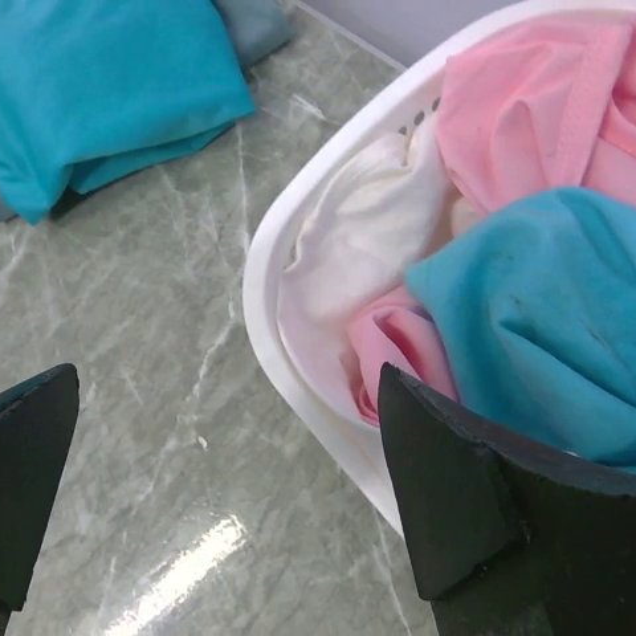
**Question:** Determine whether the fabric @ <382, 215> lies to the right or left of the gripper in image coordinates. Return JSON.
**Answer:** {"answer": "right"}

**Question:** Pick the cloth @ <541, 298> as your reference: is the fabric @ <382, 215> to the left or to the right in the frame? Return JSON.
**Answer:** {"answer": "left"}

